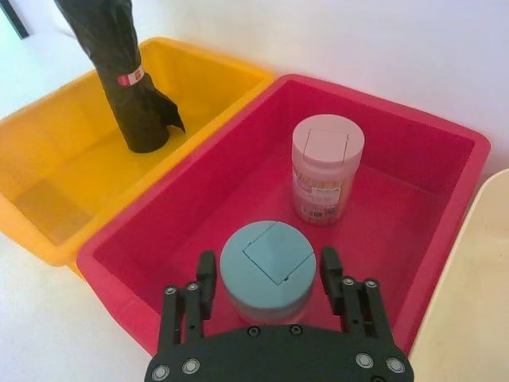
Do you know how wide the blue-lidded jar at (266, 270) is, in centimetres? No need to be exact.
5 centimetres
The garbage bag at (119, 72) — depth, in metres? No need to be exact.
0.27 metres
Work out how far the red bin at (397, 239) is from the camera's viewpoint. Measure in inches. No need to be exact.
10 inches
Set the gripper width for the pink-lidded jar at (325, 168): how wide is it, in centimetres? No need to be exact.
5 centimetres
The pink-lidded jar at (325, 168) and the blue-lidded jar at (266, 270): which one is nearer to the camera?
The blue-lidded jar
